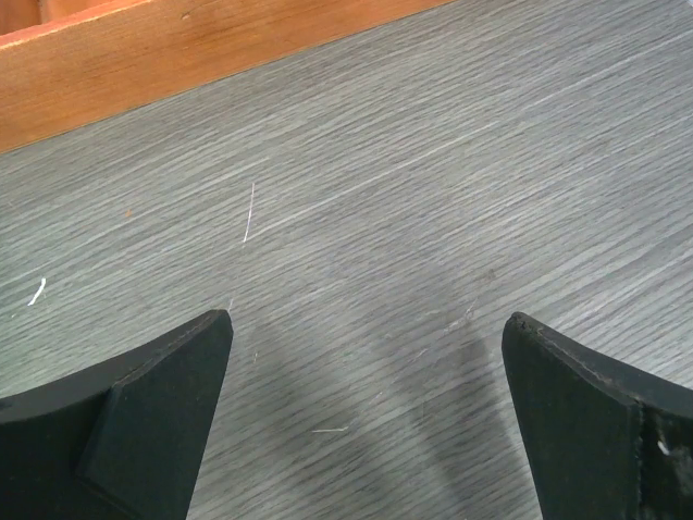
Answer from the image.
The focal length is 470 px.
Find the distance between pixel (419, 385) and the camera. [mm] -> It's about 171 mm away.
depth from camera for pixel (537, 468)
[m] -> 0.12 m, roughly.
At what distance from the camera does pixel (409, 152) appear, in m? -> It's roughly 0.21 m from the lens.
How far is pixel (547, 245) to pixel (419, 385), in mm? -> That's roughly 77 mm.
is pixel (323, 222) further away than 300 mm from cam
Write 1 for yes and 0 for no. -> 0
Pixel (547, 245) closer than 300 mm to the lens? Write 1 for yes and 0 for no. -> 1
